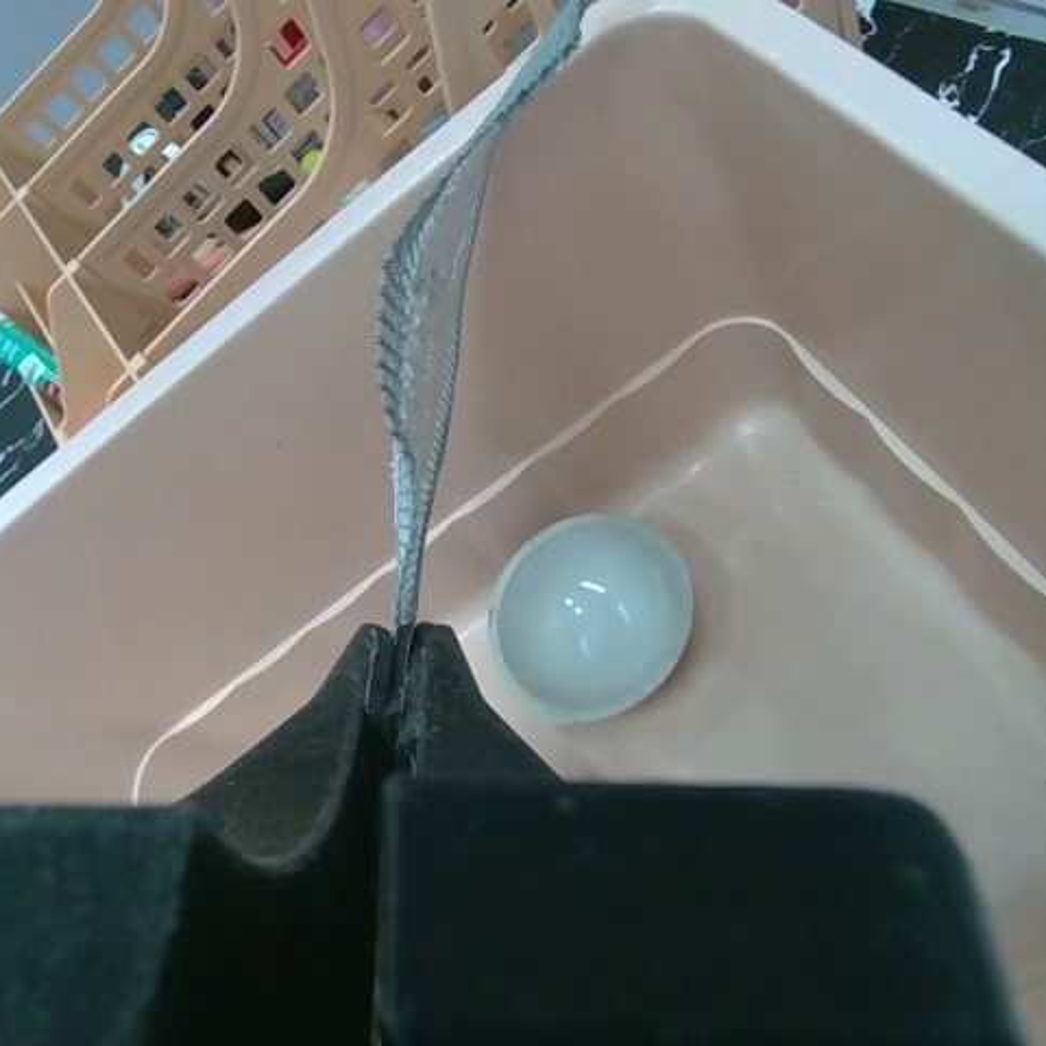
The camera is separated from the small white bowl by 287 mm.
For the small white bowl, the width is 64 mm.
